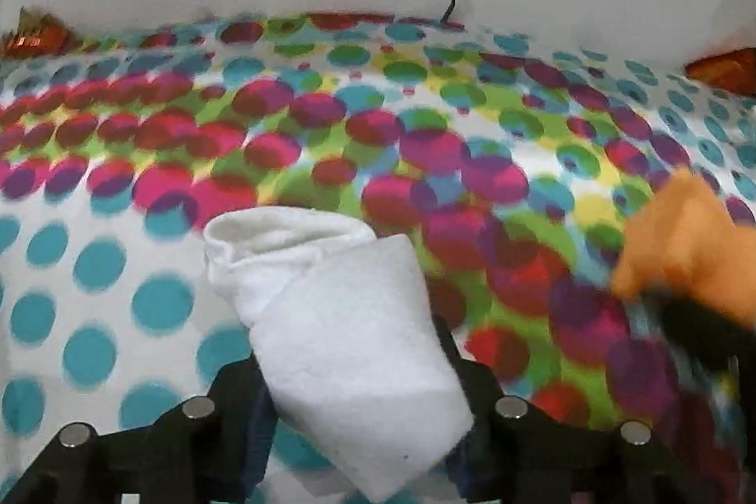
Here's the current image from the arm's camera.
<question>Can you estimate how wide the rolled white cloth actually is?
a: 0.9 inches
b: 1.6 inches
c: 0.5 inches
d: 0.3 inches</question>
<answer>b</answer>
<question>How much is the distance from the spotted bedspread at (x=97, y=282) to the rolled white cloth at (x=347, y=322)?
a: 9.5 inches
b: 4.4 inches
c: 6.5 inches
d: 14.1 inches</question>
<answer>b</answer>
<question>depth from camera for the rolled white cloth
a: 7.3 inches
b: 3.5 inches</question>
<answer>b</answer>
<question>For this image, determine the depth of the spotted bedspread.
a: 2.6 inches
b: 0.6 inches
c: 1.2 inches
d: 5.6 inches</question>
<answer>d</answer>
